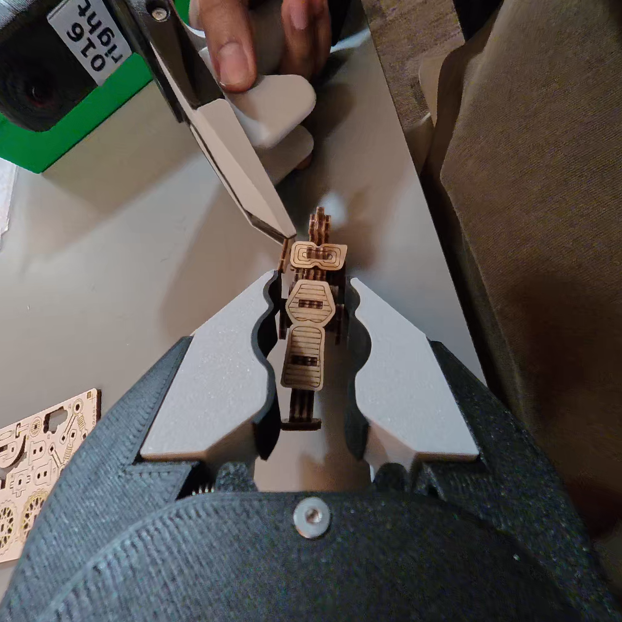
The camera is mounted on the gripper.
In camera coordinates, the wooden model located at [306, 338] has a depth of 0.12 metres.
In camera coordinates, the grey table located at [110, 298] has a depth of 0.24 metres.
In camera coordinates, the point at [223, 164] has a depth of 0.14 metres.
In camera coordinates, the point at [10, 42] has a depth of 0.15 metres.
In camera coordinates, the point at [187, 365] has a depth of 0.09 metres.
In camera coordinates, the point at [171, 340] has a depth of 0.20 metres.
